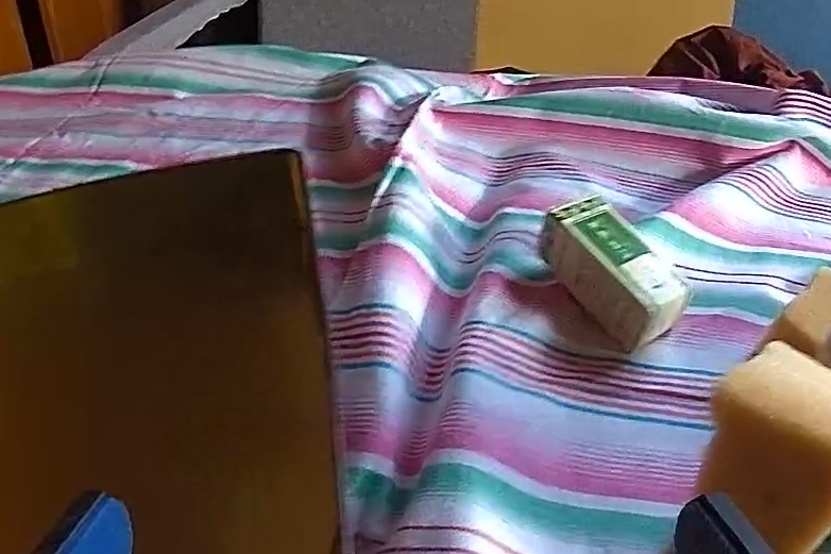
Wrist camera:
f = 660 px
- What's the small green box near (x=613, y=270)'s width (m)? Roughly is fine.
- 0.04 metres
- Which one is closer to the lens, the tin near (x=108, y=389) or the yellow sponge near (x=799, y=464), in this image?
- the yellow sponge
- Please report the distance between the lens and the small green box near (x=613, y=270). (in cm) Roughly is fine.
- 27 centimetres
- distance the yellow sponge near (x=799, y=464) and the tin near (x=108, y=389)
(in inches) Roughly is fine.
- 11 inches
